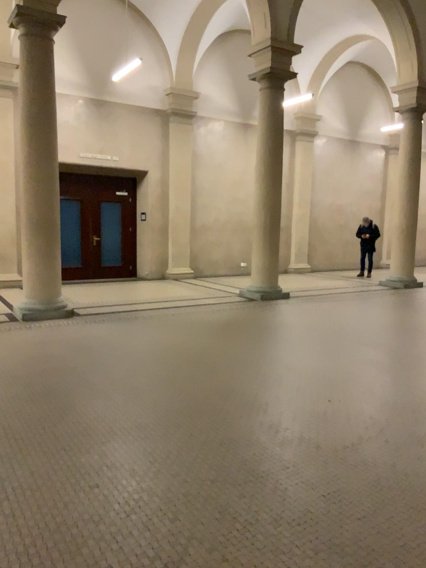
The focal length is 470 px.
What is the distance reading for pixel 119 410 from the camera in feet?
11.4

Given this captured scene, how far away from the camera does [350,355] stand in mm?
4895

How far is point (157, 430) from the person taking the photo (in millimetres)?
3166

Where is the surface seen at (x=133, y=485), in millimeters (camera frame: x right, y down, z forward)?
(-417, 1100, 2498)

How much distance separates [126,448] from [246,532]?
1025mm

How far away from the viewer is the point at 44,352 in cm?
492

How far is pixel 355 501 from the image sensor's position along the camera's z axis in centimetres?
241

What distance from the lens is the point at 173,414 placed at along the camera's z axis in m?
3.42

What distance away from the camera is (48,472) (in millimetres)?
2609

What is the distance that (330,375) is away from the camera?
4.33 metres

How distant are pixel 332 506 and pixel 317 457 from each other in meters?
0.49

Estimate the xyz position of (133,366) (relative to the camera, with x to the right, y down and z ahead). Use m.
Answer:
(-0.75, 0.84, 4.52)

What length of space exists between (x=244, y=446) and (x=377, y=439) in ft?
2.95

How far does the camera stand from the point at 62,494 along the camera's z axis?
240 centimetres

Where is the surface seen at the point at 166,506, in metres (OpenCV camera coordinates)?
(-0.23, 1.12, 2.33)

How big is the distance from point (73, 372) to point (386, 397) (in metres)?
2.72
